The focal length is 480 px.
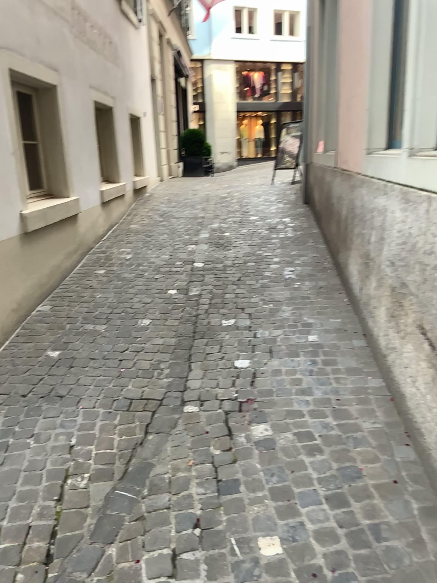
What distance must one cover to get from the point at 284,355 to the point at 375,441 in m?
0.95

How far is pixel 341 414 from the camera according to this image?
8.07 ft

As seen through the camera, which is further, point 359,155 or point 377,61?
point 359,155

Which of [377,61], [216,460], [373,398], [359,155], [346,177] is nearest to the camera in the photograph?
[216,460]

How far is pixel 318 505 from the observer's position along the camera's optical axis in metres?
1.90

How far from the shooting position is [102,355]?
3.22m

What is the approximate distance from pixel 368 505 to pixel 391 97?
2563mm

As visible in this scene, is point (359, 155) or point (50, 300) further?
point (50, 300)

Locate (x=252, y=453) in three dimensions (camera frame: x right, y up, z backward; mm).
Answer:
(163, -779, -2244)

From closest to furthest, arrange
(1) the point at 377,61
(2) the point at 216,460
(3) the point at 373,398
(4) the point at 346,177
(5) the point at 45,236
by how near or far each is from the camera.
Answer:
(2) the point at 216,460, (3) the point at 373,398, (1) the point at 377,61, (4) the point at 346,177, (5) the point at 45,236

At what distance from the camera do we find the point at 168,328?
3605 mm

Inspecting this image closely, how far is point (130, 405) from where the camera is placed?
8.86ft

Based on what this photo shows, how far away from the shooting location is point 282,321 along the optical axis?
358 centimetres

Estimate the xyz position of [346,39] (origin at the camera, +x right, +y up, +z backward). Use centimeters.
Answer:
(102, 196, -386)

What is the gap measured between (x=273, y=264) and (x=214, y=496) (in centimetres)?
312

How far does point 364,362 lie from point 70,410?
1.73 m

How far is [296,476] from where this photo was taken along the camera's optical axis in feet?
6.80

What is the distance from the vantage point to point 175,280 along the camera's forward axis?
4594 millimetres

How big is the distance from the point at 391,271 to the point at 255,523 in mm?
1375

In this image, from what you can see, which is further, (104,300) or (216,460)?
(104,300)

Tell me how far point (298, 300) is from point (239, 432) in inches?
68.4

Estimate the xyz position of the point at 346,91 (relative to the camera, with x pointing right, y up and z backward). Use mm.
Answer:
(1049, 1584, -3955)

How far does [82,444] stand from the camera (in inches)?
93.4
